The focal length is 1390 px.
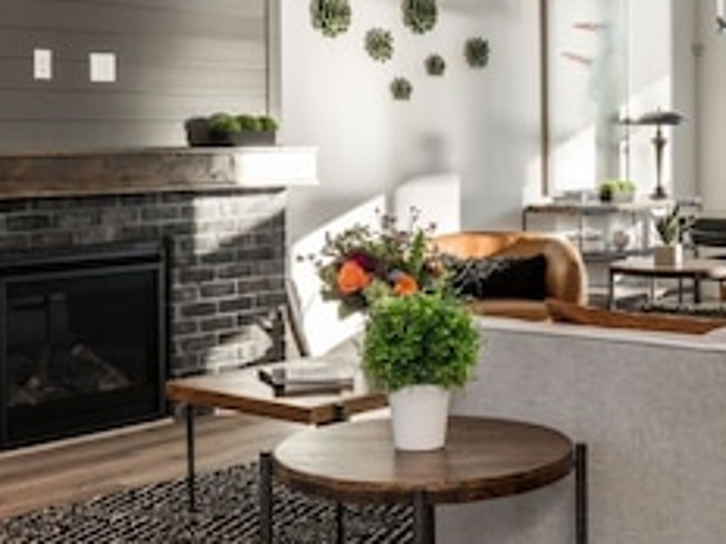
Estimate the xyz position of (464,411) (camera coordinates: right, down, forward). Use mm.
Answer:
(236, 317, 3213)

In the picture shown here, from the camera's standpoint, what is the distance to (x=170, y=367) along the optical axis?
6.17m

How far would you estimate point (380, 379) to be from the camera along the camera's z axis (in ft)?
8.96

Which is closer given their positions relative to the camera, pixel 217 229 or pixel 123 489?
pixel 123 489

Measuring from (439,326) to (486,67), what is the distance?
18.6 ft

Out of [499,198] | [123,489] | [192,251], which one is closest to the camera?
[123,489]

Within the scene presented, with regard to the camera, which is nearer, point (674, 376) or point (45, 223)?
point (674, 376)

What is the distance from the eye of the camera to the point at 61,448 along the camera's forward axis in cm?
575

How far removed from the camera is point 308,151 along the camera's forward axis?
21.2 ft

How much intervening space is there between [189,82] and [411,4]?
1842mm

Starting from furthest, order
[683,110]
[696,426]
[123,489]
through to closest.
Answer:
[683,110] → [123,489] → [696,426]

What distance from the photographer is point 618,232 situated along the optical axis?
8.74 meters

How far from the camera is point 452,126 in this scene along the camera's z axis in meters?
7.96

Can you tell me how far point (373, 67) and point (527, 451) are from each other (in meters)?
4.97

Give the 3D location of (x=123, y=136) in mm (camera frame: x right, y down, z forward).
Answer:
(-994, -579, 6010)

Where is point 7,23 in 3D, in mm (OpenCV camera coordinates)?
(-1368, -975, 5585)

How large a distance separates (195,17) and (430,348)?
3.85 metres

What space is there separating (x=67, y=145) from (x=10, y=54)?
433 mm

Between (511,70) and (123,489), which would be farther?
(511,70)

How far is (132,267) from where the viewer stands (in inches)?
238

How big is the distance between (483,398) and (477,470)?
589 millimetres

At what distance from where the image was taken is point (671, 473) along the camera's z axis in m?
2.81

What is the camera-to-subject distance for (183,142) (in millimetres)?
6243
